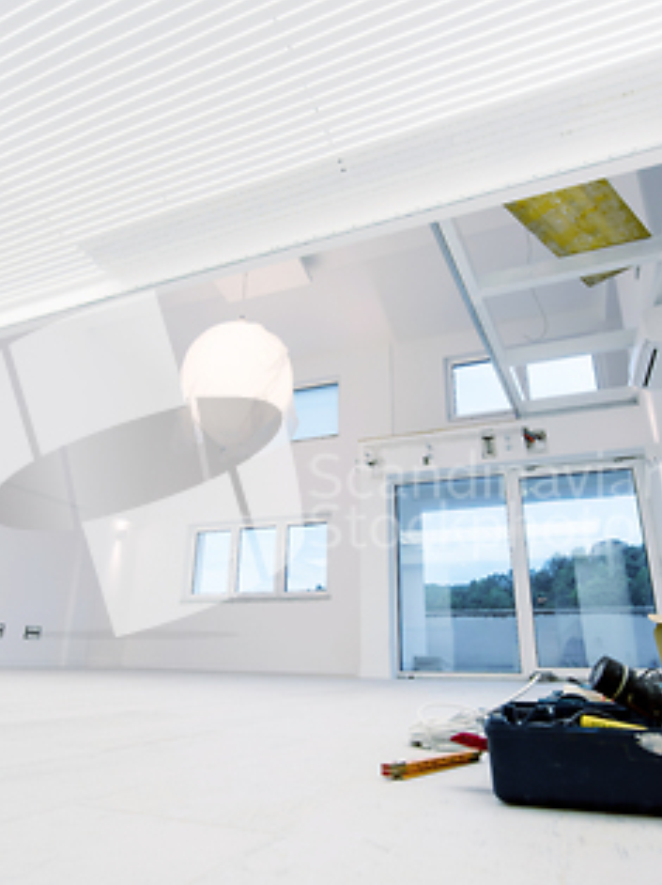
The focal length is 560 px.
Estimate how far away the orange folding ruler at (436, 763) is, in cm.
96.4
